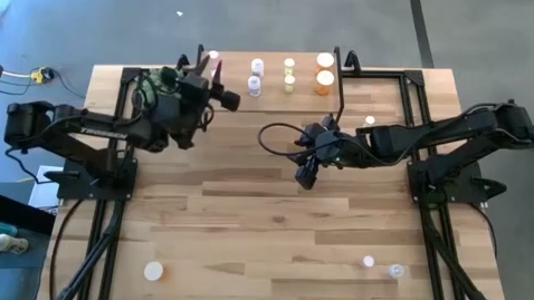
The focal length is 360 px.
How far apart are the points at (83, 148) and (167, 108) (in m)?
0.281
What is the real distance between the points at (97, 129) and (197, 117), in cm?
20.3
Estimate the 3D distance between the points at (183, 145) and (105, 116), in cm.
17.5
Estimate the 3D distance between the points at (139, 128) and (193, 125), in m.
0.116
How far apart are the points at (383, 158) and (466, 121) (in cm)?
16.6
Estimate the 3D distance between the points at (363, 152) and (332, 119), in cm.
16.0
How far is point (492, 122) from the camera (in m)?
0.651
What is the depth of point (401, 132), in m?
0.705
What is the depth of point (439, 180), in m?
0.895
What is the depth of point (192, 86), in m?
0.743
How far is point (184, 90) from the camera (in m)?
0.762
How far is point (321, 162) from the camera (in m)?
0.817
